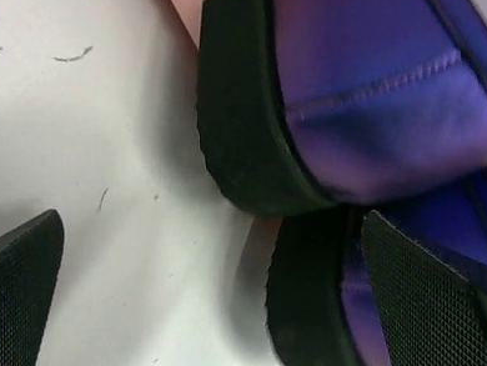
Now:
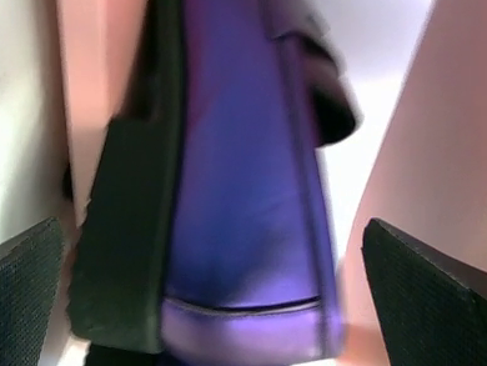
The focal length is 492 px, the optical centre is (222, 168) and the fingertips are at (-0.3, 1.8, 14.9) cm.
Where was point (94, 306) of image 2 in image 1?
[226, 151]
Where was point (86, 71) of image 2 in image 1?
out of view
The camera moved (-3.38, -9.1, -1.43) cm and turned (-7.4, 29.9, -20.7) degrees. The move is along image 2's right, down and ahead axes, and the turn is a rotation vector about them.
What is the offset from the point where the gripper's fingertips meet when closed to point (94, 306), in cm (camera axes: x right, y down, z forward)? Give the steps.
Match in image 1: (226, 151)
Lens distortion: small
Without the rotation = (226, 151) rotated by (7.4, -29.9, 20.7) degrees = (-31, 31)
Shift in y = 31 − 306 = -275 px
Pixels from centre = 31 − 168 = -137 px
Depth = (focal length × move down − pixels from centre × move ahead) ÷ shift = (492 × (-9.1) − (-137) × (-1.43)) ÷ (-275) = (-4477.2 − 195.91) ÷ (-275) = -4673.11 ÷ (-275) = 17.0 cm
Right of the camera = (x − centre x) × depth ÷ focal length = (94 − 222) × 17.0 ÷ 492 = -4.4 cm
Down from the camera = (y − centre y) × depth ÷ focal length = (306 − 168) × 17.0 ÷ 492 = 4.8 cm
Offset = (right, down, depth) − fingertips = (-4.4, 4.8, 17.0) − (-0.3, 1.8, 14.9) = (-4.1, 3.0, 2.1) cm
Between the fingers? no
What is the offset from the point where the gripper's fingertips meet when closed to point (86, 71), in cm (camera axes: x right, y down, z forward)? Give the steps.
Match in image 1: out of view, so can't triangulate
Depth ≈ 17.5 cm
Right of the camera = (x − centre x) × depth ÷ focal length = (86 − 222) × 17.5 ÷ 492 = -4.8 cm
Down from the camera = (y − centre y) × depth ÷ focal length = (71 − 168) × 17.5 ÷ 492 = -3.5 cm
Offset = (right, down, depth) − fingertips = (-4.8, -3.5, 17.5) − (-0.3, 1.8, 14.9) = (-4.5, -5.3, 2.6) cm
Between the fingers? no
